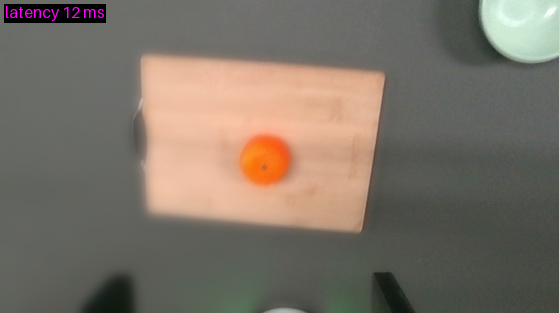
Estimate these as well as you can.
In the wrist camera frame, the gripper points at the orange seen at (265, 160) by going up.
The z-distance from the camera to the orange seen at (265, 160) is 0.529m.
